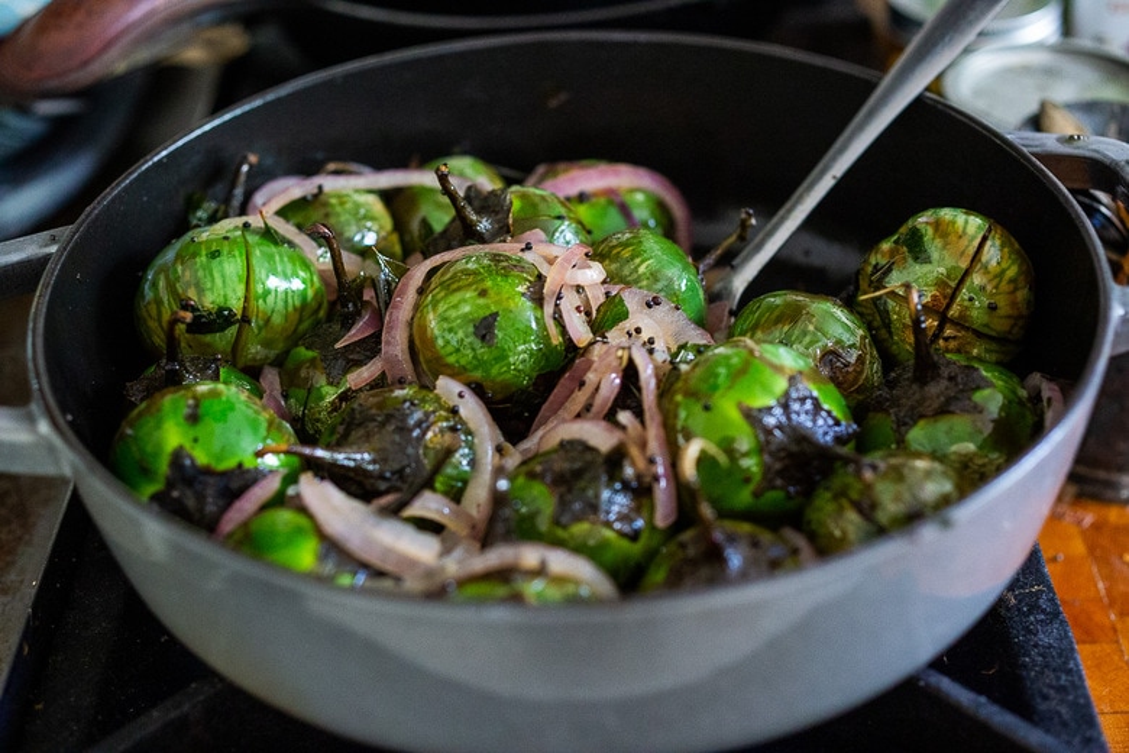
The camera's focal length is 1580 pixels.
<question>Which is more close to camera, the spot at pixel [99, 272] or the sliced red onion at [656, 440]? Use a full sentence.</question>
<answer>For the spot at pixel [99, 272] versus the sliced red onion at [656, 440], closer to the camera is the sliced red onion at [656, 440].</answer>
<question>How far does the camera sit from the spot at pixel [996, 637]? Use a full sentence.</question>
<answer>Along the camera's viewing axis, the spot at pixel [996, 637] is 44.8cm out.</answer>
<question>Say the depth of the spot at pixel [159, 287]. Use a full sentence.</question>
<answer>The estimated depth of the spot at pixel [159, 287] from the camera is 47.1cm.</answer>
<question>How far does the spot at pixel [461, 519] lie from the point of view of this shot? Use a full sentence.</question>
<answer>The distance from the camera to the spot at pixel [461, 519] comes out to 41.0cm.</answer>
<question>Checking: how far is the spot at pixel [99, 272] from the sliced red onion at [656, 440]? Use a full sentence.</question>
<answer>The distance separating the spot at pixel [99, 272] and the sliced red onion at [656, 440] is roughly 18.6cm.</answer>
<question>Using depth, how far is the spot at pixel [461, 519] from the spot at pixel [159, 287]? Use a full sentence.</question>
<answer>The Euclidean distance from the spot at pixel [461, 519] to the spot at pixel [159, 287] measures 12.8cm.</answer>
